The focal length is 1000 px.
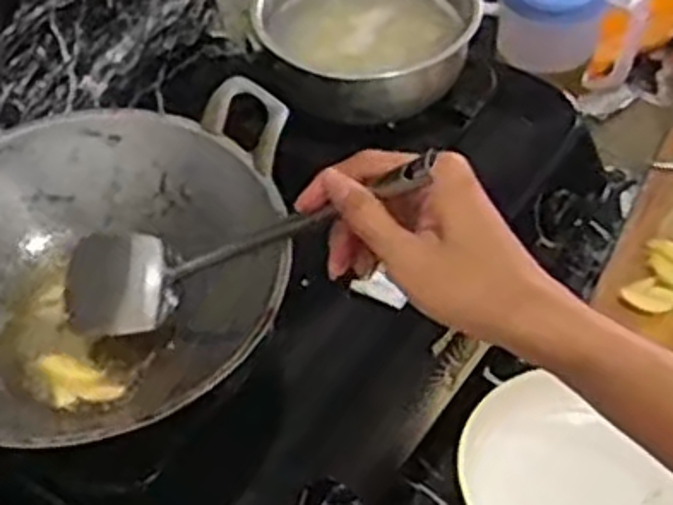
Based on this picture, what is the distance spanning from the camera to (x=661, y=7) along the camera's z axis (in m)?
1.069

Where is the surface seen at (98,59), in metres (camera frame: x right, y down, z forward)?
(-0.204, -0.165, 0.852)

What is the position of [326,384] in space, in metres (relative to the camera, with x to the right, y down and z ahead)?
(-0.009, 0.104, 0.781)

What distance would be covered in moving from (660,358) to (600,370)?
27mm

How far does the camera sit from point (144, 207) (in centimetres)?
77.1

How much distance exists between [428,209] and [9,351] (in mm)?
365

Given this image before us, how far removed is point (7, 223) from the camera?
0.755 meters

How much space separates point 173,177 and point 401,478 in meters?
0.294

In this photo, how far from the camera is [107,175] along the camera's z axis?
78.1 centimetres

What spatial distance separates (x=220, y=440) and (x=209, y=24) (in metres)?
0.412

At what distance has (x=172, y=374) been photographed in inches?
27.11

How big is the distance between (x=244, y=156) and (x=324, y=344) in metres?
0.162

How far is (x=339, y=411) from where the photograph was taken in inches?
30.78

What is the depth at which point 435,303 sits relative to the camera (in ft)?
1.597

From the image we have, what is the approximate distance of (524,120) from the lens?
94.3 centimetres

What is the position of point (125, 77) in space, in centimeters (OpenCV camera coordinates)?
(-18.9, -15.6, 89.1)

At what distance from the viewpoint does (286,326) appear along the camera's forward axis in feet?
2.562
